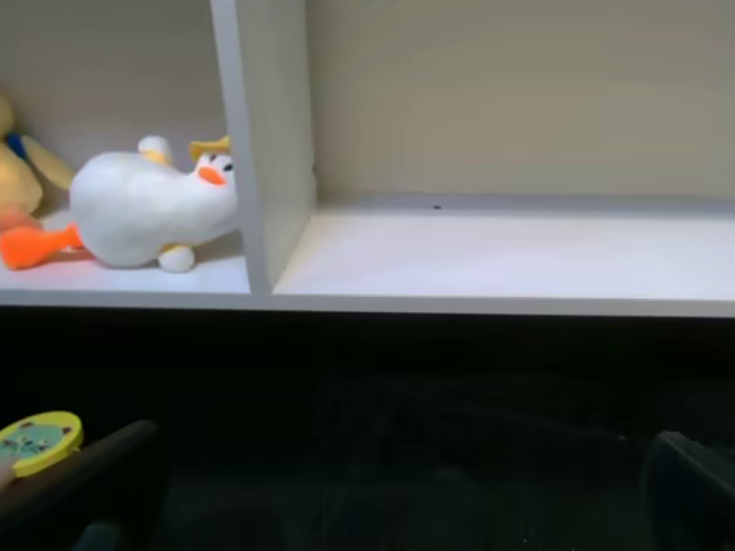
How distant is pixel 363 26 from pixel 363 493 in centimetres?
35.0

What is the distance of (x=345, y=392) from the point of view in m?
0.351

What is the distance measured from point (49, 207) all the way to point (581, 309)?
41.6 cm

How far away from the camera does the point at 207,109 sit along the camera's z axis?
427mm

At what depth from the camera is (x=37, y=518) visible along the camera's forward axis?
0.223ft

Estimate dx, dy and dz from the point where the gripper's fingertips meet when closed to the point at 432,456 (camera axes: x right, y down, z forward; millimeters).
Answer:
(32, 78, 200)

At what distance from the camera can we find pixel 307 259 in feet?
1.173

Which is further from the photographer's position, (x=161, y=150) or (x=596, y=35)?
(x=596, y=35)

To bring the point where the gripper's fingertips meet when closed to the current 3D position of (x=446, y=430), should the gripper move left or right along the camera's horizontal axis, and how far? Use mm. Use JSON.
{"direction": "right", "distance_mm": 43}

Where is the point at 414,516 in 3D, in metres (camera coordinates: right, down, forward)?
(0.025, 0.129, 0.265)

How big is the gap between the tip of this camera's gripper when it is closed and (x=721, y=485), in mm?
54

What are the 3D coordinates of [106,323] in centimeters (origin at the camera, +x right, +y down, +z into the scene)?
(-20.4, 3.8, 41.0)

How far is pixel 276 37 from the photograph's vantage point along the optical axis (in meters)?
0.328

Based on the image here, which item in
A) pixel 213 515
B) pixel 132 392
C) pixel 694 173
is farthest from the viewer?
pixel 694 173

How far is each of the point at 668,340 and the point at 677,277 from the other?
0.056 meters

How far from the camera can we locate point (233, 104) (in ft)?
0.885

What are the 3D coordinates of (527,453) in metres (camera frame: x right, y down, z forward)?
(0.098, 0.109, 0.297)

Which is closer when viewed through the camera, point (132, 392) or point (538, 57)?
point (132, 392)

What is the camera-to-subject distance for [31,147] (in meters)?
0.422

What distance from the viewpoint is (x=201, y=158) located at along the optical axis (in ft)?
1.053

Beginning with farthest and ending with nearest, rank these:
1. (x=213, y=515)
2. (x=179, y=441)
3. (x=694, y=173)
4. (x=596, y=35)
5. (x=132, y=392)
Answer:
(x=694, y=173) → (x=596, y=35) → (x=132, y=392) → (x=179, y=441) → (x=213, y=515)

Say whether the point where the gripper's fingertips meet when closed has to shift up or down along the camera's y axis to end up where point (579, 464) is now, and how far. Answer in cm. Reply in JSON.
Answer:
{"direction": "down", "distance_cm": 8.1}

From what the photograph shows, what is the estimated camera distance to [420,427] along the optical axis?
320 millimetres

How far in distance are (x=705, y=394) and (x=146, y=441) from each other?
1.197ft

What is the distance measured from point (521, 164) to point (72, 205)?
354 mm

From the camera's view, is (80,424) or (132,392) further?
(132,392)

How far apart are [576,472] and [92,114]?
458 mm
